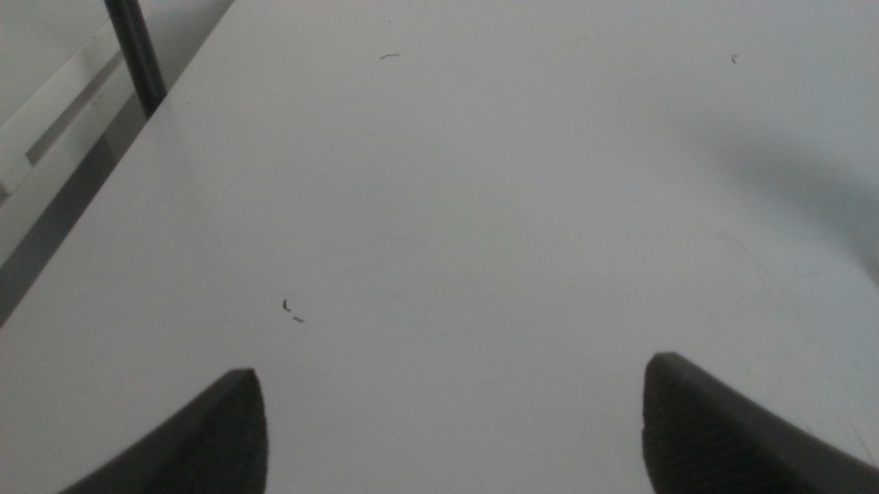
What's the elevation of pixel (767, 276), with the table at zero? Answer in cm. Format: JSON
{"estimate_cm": 0}
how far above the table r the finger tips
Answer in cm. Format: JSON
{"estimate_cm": 12}
